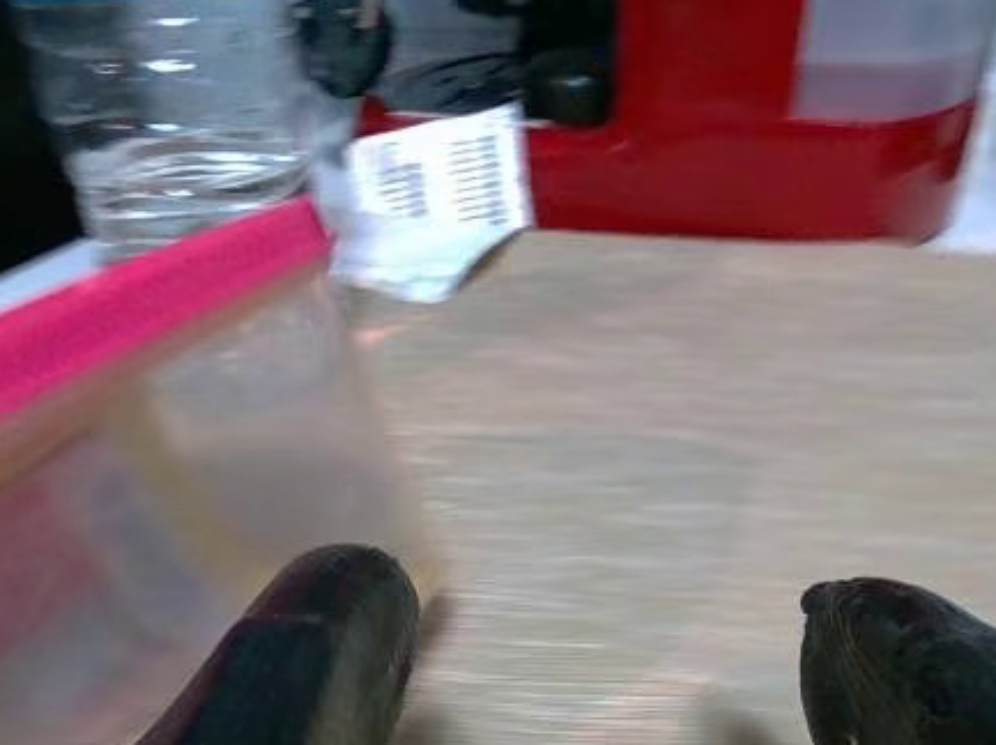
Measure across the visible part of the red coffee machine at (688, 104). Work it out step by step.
Real size ~ 24.9 cm
Edge pixels: (366, 104), (974, 104)
Size in the image = 974 - 366 = 608 px
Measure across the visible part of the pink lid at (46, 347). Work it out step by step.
Real size ~ 1.0 cm
Edge pixels: (25, 305), (65, 385)
Size in the image = sqrt((65 - 25)**2 + (385 - 305)**2) = 89 px
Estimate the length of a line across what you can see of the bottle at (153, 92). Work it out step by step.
Real size ~ 6.1 cm
Edge pixels: (47, 119), (295, 57)
Size in the image = sqrt((295 - 47)**2 + (119 - 57)**2) = 256 px
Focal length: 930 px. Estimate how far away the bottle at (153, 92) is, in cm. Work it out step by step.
Distance = focal length * real size / size in the image = 930 * 6.1 / 256 = 22.2 cm
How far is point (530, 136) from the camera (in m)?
0.366
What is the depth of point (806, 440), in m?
0.240
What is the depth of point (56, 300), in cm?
11.3
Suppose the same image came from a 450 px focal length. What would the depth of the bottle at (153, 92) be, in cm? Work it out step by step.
Distance = focal length * real size / size in the image = 450 * 6.1 / 256 = 10.7 cm
